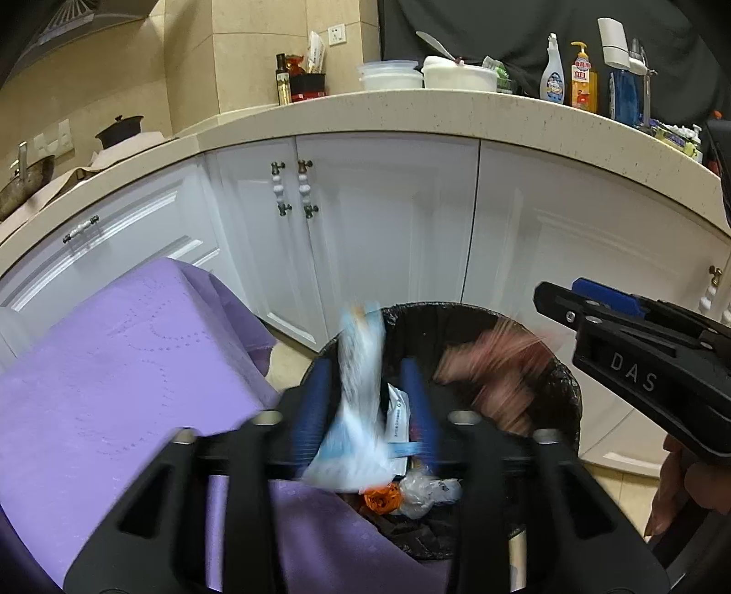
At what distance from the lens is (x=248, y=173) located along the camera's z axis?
0.59 meters

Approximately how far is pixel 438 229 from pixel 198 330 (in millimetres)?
357

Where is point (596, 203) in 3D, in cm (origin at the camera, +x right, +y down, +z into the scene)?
(28.6, -11.6, 25.1)

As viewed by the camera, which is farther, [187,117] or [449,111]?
[187,117]

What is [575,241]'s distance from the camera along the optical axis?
0.30 metres

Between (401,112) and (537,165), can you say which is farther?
(401,112)

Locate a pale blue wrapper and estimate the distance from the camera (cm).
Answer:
[361, 393], 10.7 cm

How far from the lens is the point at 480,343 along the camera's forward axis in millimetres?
320

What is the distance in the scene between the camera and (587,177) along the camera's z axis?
0.24 m

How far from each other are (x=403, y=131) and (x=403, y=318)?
0.26m

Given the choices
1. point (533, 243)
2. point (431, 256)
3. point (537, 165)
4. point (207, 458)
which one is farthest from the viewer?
point (431, 256)

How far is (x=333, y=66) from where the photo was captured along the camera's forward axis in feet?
2.71

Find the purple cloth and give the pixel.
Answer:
(114, 366)

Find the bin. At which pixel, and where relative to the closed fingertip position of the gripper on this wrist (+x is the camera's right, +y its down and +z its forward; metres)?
(567,389), offset (0.196, 0.056, 0.084)

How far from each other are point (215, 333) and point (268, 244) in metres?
0.52

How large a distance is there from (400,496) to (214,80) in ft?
3.69

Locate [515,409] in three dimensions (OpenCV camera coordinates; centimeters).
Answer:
(16.5, 12.7, 26.6)

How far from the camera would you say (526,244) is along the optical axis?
347mm

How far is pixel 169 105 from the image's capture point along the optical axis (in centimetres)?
80.8

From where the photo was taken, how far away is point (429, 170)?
37.3 cm
